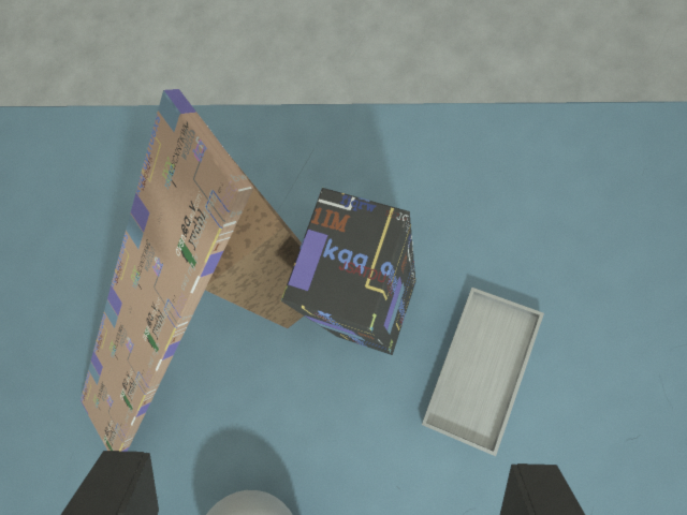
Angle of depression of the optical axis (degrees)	74
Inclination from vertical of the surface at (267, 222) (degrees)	90
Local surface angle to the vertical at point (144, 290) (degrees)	43
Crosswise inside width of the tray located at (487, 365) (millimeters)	37
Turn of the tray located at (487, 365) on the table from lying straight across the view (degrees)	68
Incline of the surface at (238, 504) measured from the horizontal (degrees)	59
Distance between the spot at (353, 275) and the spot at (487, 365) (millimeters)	143
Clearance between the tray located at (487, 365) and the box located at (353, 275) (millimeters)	29
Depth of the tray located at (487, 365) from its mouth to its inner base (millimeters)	8
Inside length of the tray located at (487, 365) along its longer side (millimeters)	77
